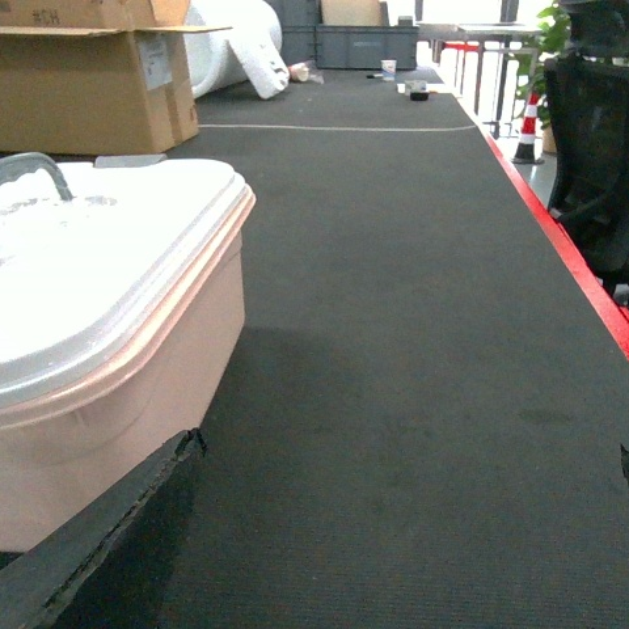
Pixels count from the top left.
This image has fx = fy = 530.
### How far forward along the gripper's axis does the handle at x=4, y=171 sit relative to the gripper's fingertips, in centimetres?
26.1

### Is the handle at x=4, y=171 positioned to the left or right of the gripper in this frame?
left

